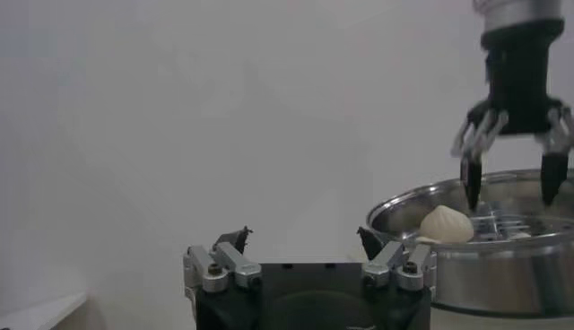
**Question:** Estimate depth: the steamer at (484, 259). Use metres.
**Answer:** Estimated at 0.281 m.

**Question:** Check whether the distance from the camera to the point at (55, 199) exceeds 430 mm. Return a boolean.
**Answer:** True

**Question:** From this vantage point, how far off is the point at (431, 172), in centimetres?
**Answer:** Its depth is about 72.1 cm.

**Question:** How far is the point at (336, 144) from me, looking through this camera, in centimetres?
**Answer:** Maybe 69.6 cm.

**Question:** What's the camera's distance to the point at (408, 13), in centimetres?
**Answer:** Depth: 68.0 cm.

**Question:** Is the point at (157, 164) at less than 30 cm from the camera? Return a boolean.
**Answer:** False

